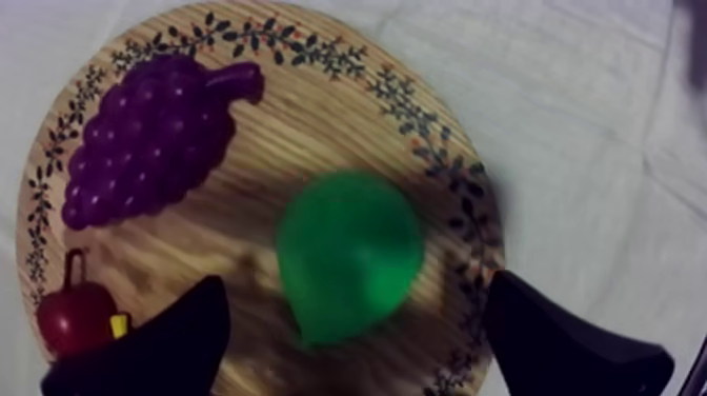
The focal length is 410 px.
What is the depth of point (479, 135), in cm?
21.5
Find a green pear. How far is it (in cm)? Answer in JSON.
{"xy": [348, 258], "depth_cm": 15.8}
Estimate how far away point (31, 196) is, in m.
0.221
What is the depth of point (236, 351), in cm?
22.6
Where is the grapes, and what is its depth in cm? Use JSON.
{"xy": [142, 142], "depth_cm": 17.1}
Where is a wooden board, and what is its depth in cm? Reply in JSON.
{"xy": [285, 137], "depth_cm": 21.8}
